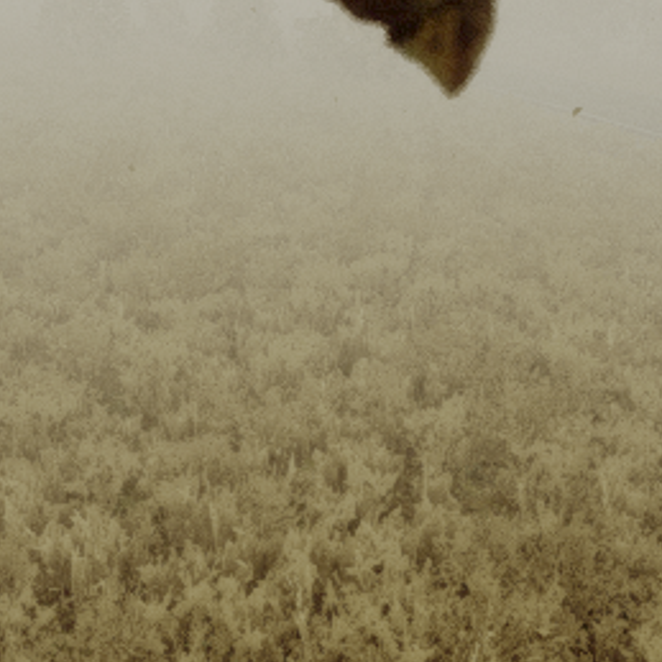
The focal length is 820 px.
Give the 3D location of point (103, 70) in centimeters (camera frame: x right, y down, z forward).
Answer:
(-579, -689, 2185)

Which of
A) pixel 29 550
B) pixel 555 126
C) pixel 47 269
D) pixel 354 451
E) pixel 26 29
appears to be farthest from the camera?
pixel 26 29

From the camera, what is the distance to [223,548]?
5.53 metres

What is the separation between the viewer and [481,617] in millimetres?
4355

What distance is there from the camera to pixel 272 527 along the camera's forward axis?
5.50 m

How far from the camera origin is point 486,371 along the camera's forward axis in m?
6.97

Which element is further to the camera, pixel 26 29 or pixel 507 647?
pixel 26 29

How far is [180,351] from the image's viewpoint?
6888mm

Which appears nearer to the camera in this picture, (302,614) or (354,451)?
(302,614)

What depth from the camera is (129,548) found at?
5170 millimetres

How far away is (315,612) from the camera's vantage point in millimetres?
5119

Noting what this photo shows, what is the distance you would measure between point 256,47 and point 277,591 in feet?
80.0

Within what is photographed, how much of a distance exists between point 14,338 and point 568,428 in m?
4.78

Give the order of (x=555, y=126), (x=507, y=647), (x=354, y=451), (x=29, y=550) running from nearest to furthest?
(x=507, y=647) → (x=29, y=550) → (x=354, y=451) → (x=555, y=126)

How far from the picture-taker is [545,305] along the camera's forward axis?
28.5ft

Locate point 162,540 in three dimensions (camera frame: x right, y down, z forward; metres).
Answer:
(-0.97, 1.23, 5.53)

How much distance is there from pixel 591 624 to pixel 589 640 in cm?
9

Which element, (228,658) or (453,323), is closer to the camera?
(228,658)

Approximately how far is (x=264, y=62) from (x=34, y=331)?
67.9 ft

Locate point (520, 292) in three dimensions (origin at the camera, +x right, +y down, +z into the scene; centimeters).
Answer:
(211, -44, 884)

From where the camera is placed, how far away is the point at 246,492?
559cm

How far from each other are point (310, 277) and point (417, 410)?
7.65 ft

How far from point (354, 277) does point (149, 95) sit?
11032 mm
